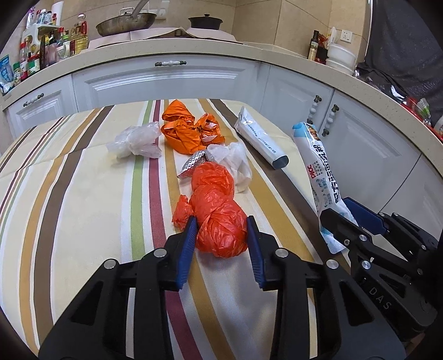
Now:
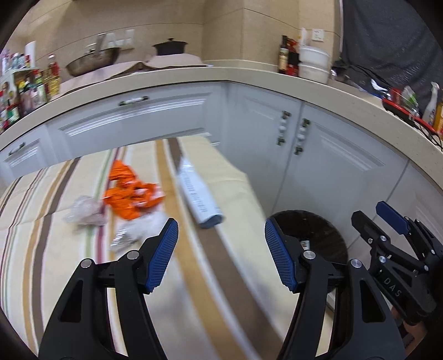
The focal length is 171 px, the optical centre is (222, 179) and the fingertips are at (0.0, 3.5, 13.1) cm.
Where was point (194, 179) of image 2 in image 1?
[257, 127]
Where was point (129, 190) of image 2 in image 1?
[198, 123]
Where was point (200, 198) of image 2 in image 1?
[266, 143]
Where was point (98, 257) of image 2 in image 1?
[153, 190]
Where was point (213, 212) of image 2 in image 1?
[282, 154]
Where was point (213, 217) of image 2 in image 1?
[282, 158]
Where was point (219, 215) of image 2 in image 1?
[287, 156]
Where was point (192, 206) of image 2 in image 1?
[260, 147]
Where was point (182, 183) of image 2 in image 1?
[245, 128]
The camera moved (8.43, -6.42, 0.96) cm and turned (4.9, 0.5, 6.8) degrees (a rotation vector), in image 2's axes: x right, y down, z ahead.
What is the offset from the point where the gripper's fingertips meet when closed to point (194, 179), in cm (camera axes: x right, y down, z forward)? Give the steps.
In image 1: (257, 127)
Lens distortion: small
With the camera's turn undone = (257, 127) rotated by (-4.9, -0.5, -6.8) degrees = (249, 139)
Parallax in x = 249 - 194 = 55 px
Pixels from centre = 249 - 222 = 27 px
Depth = (focal length × move right - pixels from centre × move ahead) / parallax = (171 × 8.43 - 27 × 0.96) / 55 = (1441.53 - 25.92) / 55 = 1415.61 / 55 = 25.7 cm
Right of the camera = (x - centre x) × depth / focal length = (194 - 222) × 25.7 / 171 = -4.2 cm
Down from the camera = (y - centre y) × depth / focal length = (179 - 179) × 25.7 / 171 = 0.0 cm
Offset = (right, down, depth) - fingertips = (-4.2, 0.0, 25.7) - (0.0, 3.5, 13.1) = (-4.2, -3.5, 12.6) cm
Is that point where the fingertips would close? no
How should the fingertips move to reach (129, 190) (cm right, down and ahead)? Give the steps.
In image 1: (198, 123)
Lens distortion: too large to triangulate
Depth by eye ≈ 19.9 cm
Right of the camera ≈ -12.0 cm
Down from the camera ≈ 1.5 cm
Offset = (right, down, depth) - fingertips = (-12.0, 1.5, 19.9) - (0.0, 3.5, 13.1) = (-12.0, -2.0, 6.8) cm
Is that point where the fingertips would close? no
